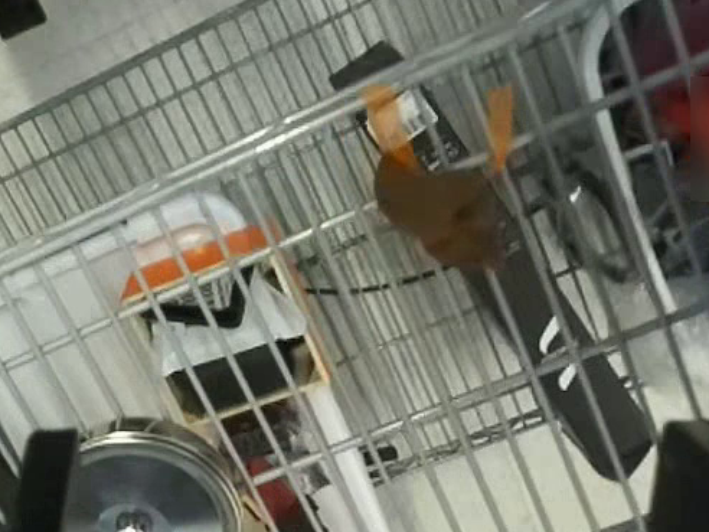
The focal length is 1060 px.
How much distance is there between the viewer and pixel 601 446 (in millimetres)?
1046

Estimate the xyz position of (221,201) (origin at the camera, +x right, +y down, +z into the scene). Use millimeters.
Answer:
(-113, -54, 889)

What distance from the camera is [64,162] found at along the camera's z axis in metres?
1.074

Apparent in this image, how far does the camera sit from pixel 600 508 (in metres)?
1.224

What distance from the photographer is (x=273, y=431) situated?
884 millimetres

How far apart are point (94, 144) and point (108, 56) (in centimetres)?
9.5

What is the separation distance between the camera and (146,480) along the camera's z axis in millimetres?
477

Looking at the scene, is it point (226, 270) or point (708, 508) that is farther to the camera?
point (226, 270)

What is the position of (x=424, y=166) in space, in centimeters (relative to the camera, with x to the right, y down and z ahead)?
(2.7, -4.0, 44.7)

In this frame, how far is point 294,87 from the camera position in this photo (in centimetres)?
107.0

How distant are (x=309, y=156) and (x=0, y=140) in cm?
31.6

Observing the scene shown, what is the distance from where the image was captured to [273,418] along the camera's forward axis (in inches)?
34.60

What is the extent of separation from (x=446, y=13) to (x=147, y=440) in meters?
0.688

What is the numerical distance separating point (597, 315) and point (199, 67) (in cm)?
45.4

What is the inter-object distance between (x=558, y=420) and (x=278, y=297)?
35.2 centimetres

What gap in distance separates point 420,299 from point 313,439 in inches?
11.66

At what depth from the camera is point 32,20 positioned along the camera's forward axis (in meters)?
0.459

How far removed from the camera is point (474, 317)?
45.40 inches

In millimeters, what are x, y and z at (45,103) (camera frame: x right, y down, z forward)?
(-297, -158, 1000)
